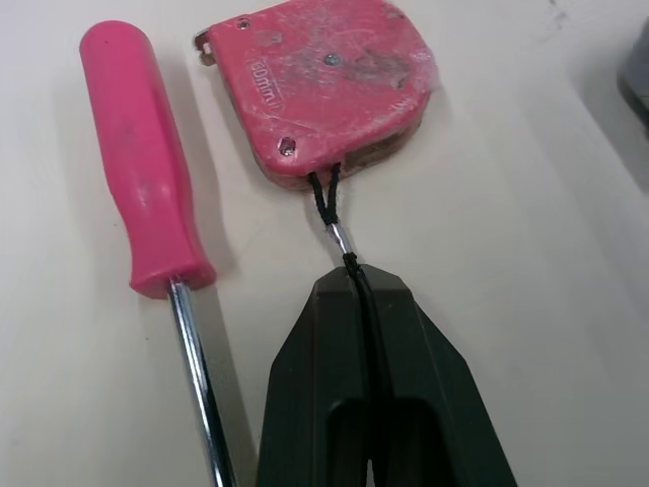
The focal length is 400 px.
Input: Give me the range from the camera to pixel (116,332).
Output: 10.4 centimeters
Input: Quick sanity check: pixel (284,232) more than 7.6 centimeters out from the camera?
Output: yes
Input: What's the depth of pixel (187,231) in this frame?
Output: 9.6 centimeters
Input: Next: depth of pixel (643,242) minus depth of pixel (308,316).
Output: 2.2 centimeters
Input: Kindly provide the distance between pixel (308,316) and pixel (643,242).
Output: 8.8 centimeters
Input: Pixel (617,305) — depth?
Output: 9.5 centimeters
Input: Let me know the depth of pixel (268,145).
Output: 10.2 centimeters
